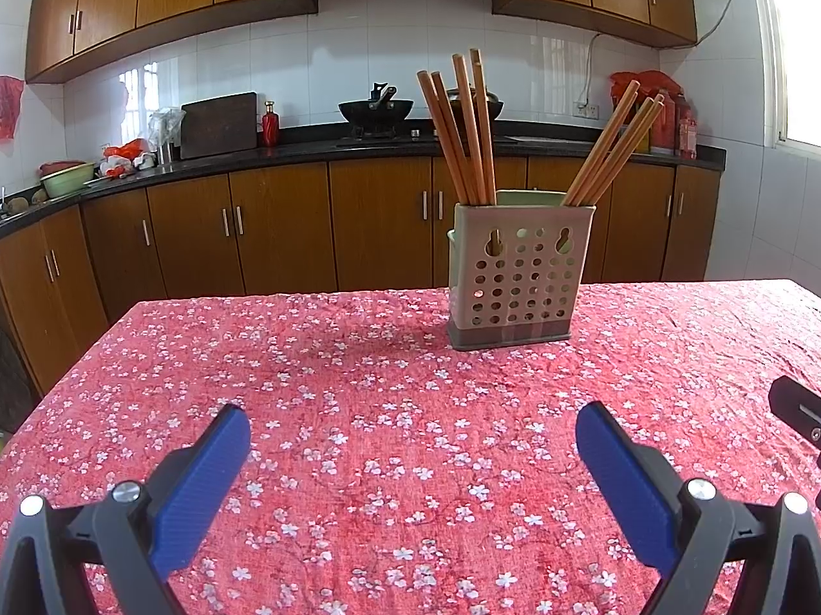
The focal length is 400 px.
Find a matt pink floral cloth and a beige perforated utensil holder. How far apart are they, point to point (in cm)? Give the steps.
Matt pink floral cloth: at (414, 533), depth ≈ 20.3 cm
Beige perforated utensil holder: at (514, 284), depth ≈ 36.3 cm
Offset across the image ≈ 17.8 cm
Depth offset = 36.3 − 20.3 = 16.0 cm
Distance = √(offset across the image² + depth offset²) = √(17.8² + 16.0²) = 23.9 cm
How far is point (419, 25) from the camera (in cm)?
164.3
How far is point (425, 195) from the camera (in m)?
1.45
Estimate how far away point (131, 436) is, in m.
0.25
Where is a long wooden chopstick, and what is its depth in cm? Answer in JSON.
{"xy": [424, 78], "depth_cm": 24.1}
